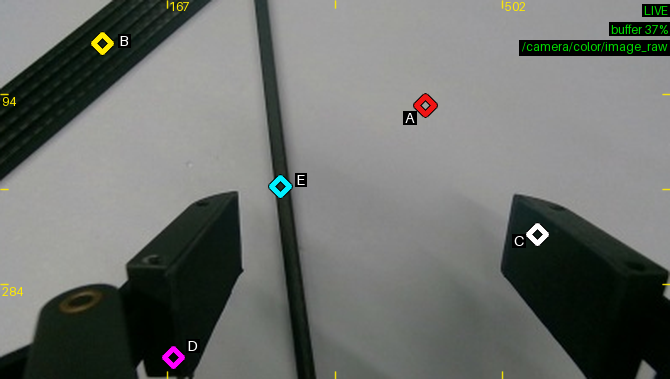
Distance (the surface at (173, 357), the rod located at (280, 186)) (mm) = 74
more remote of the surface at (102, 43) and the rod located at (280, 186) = surface at (102, 43)
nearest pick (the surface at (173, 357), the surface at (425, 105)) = surface at (173, 357)
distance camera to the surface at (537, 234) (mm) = 79
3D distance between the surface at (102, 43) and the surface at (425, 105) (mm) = 137
